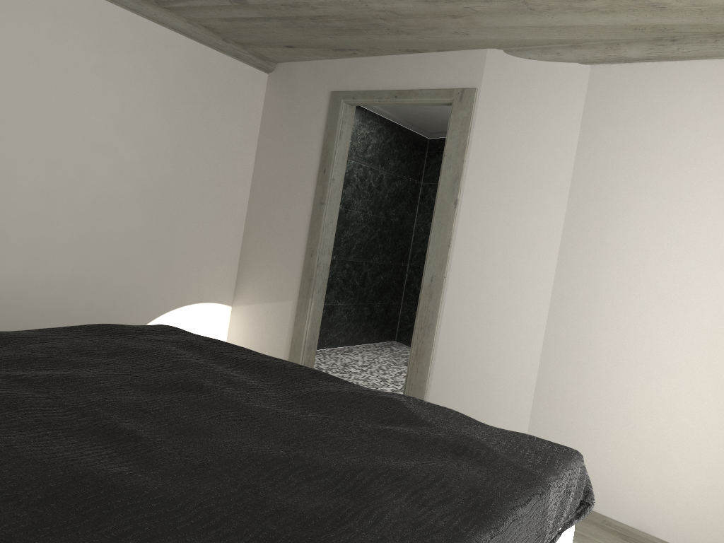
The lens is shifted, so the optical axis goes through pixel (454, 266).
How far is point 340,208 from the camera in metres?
6.93

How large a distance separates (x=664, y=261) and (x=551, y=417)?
1.19 m

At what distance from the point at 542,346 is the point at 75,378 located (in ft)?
8.77

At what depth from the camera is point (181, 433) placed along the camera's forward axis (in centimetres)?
169

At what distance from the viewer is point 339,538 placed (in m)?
1.26

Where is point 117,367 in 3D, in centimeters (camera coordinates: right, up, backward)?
(-121, -36, -222)

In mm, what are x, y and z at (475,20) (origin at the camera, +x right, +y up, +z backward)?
(128, 1494, -3742)

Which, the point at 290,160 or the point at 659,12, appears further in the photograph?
the point at 290,160

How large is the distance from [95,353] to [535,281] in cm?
252

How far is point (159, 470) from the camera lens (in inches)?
56.5

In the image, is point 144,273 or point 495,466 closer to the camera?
point 495,466

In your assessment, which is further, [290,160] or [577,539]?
[290,160]

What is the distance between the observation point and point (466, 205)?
4.24m

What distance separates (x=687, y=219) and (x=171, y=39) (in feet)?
13.1

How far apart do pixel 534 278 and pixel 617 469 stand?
1.25 metres

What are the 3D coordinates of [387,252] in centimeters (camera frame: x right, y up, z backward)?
(-87, 19, -792)

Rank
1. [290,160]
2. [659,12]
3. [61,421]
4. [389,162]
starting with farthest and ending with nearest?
[389,162]
[290,160]
[659,12]
[61,421]

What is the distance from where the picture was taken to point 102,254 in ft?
14.9

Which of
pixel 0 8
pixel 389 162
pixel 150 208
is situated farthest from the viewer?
pixel 389 162

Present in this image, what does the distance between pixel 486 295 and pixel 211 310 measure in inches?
109

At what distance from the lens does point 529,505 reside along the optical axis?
166 centimetres

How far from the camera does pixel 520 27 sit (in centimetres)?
374

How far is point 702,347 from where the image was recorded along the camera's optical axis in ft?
11.1
